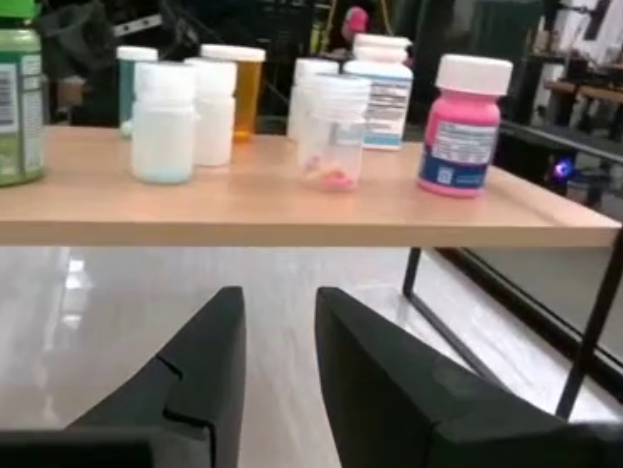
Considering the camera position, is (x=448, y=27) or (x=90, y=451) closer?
(x=90, y=451)

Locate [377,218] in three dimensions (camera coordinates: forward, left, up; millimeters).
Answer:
(272, -31, 7)

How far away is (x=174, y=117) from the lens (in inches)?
10.83

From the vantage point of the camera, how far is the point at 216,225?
0.241m

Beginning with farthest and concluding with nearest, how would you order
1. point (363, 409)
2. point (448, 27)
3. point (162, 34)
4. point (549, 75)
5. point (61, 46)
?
1. point (448, 27)
2. point (549, 75)
3. point (162, 34)
4. point (61, 46)
5. point (363, 409)

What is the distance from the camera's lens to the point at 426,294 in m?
0.541

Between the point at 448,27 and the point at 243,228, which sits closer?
the point at 243,228

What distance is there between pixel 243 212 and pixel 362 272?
1.062ft

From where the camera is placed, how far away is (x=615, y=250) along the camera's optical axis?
1.107ft

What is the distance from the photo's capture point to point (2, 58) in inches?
8.90

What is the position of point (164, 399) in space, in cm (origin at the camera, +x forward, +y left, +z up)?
(6.2, 1.7, -1.9)

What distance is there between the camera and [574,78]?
3947 millimetres

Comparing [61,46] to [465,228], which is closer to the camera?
[465,228]

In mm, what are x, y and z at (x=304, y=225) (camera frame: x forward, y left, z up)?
(254, 4, 4)

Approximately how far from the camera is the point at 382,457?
0.073m

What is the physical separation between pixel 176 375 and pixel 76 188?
21.8 cm

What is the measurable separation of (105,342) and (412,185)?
244 mm

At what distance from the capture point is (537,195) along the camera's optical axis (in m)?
0.364

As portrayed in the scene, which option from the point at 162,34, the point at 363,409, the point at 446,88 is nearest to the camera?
the point at 363,409

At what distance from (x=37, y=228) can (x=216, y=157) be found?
0.431 ft

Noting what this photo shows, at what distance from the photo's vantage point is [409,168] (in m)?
0.378

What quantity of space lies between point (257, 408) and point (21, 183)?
19.9 cm

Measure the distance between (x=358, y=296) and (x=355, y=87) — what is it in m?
0.260
